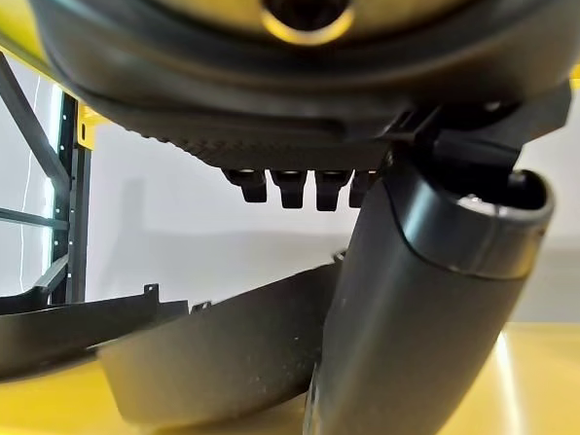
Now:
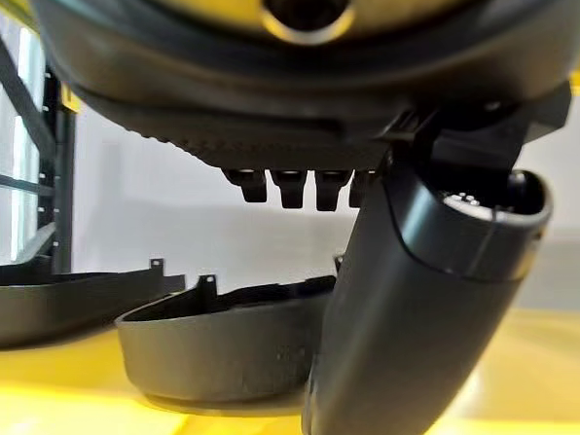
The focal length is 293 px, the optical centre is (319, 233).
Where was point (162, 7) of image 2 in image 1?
on the gripper
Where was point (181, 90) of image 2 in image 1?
on the gripper
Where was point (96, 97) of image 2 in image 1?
on the gripper
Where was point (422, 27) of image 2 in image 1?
on the gripper
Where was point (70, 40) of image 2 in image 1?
on the gripper
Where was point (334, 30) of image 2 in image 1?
on the gripper
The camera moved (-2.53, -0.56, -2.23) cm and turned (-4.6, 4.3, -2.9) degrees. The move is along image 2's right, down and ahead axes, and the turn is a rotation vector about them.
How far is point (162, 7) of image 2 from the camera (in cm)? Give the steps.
Same point in image 1: it moves with the camera, so can't triangulate
Depth ~ 4.3 cm
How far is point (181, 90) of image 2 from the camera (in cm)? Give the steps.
Same point in image 1: it moves with the camera, so can't triangulate
Depth ~ 5.2 cm
